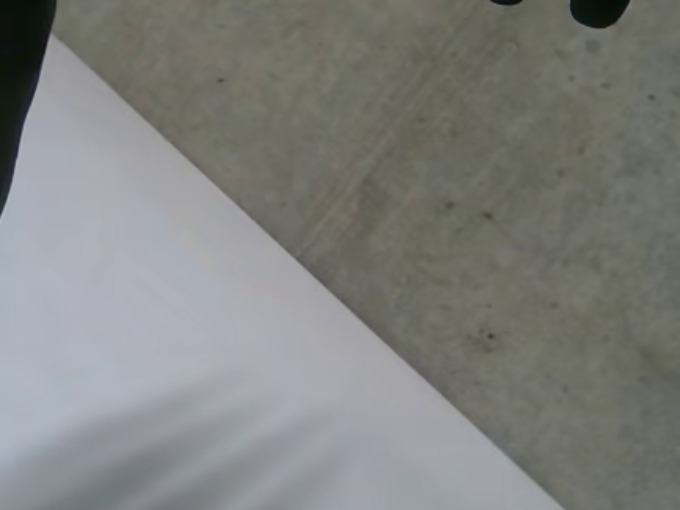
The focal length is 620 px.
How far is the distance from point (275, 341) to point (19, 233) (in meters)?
0.20

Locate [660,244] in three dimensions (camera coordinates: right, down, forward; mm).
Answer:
(286, -10, 565)

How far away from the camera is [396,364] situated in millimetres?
626

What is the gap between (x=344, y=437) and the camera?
42.5cm

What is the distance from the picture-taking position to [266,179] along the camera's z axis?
2.308ft

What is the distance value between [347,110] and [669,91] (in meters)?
0.31

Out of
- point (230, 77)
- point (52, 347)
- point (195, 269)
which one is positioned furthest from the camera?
point (230, 77)

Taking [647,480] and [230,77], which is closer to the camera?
[647,480]

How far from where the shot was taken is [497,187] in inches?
24.17

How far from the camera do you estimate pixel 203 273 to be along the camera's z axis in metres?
0.49

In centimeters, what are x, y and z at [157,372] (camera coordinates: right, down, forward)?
(-10.1, 6.5, 34.4)

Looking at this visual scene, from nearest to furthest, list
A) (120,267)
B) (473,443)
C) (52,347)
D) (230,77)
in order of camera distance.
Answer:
(52,347) < (120,267) < (473,443) < (230,77)

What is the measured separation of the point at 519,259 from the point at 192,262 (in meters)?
0.31

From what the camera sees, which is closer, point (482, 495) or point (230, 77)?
point (482, 495)

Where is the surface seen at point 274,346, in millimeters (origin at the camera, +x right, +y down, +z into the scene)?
(-50, 68, 470)

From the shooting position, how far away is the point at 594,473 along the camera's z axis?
1.937ft

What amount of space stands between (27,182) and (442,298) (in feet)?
1.31

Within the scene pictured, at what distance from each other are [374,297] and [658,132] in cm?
31.1

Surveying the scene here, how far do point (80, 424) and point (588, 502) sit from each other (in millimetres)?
491

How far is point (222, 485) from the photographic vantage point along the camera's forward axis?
1.000 feet

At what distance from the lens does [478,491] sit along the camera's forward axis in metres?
0.50

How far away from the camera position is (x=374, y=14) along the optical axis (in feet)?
2.14

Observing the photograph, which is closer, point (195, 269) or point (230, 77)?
point (195, 269)
